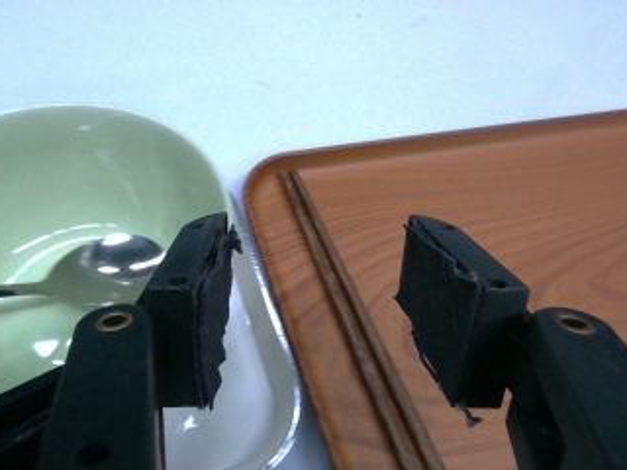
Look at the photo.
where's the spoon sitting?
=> The spoon is in the green bowl.
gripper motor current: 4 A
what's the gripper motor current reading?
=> 4 A
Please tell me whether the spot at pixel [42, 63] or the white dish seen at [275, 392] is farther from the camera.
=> the spot at pixel [42, 63]
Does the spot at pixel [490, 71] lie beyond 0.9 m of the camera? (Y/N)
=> N
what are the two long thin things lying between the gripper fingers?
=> a pair of brown chopsticks
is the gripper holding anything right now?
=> No, the gripper is open and empty.
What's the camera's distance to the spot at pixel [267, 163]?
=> 0.24 m
